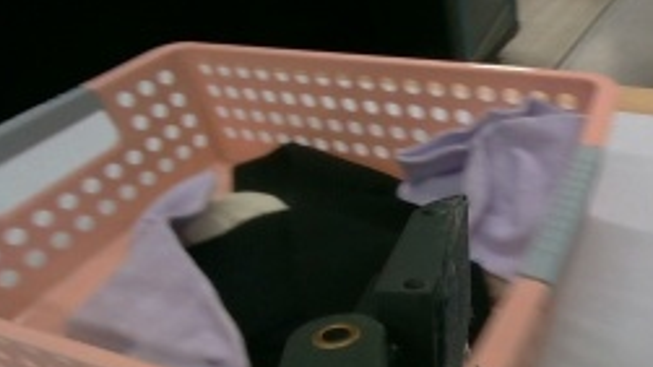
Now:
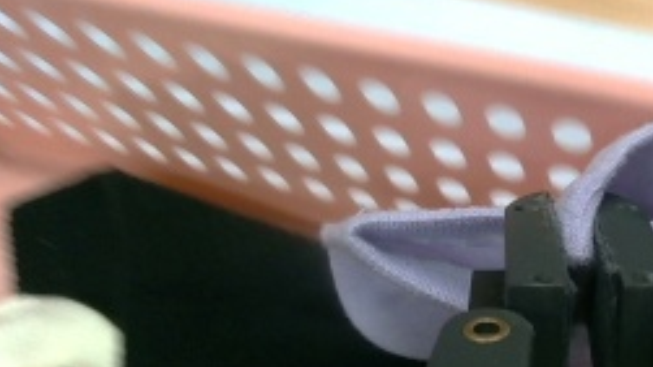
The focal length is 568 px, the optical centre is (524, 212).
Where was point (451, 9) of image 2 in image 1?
hidden
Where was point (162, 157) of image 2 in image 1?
[312, 145]
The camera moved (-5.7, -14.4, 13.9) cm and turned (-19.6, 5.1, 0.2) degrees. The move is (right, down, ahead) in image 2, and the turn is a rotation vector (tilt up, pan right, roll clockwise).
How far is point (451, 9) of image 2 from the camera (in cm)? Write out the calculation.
In image 1: hidden, so can't triangulate
Depth by eye ~ 26.5 cm
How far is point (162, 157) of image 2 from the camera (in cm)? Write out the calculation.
In image 1: (312, 145)
Lens distortion: small
Without the rotation = (312, 145) rotated by (19.6, -5.1, -0.2) degrees = (224, -76)
Parallax in y = -76 - 157 = -233 px
Pixels from centre = -76 - 212 = -288 px
Depth = (focal length * move down - pixels from centre * move ahead) / parallax = (568 * (-14.4) - (-288) * 13.9) / (-233) = (-8179.2 - (-4003.2)) / (-233) = -4176 / (-233) = 17.9 cm
